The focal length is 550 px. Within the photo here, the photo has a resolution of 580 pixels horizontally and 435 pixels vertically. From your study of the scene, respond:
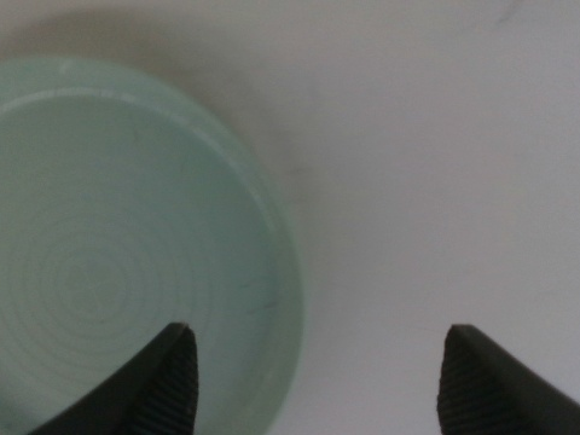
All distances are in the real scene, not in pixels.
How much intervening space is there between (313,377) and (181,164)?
0.10 meters

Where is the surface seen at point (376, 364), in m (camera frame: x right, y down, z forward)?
(0.036, 0.061, 0.226)

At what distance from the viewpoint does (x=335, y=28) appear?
0.20 m

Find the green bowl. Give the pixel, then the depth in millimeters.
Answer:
(83, 253), 225 millimeters

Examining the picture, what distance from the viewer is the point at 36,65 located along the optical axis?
20.8 cm

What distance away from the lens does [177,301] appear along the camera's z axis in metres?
0.22

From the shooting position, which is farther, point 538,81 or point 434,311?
point 434,311

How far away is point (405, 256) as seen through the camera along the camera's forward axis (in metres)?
0.22

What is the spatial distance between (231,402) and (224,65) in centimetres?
13.7

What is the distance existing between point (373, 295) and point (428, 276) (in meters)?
0.02

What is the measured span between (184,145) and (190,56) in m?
0.03

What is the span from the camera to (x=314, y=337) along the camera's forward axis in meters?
0.23

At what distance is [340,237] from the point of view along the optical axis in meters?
0.22

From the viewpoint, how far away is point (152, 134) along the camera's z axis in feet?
0.70

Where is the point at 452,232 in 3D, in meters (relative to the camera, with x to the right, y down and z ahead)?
(0.064, 0.006, 0.215)

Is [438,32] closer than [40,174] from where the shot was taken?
Yes

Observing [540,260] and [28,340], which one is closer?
[540,260]

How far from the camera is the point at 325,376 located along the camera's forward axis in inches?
9.02
